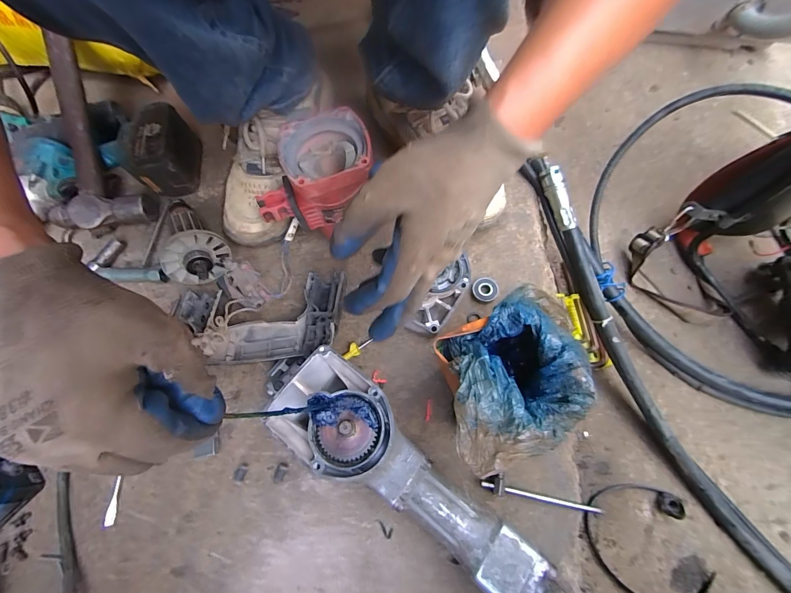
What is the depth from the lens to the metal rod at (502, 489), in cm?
34.0
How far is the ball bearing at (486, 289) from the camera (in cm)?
42.5
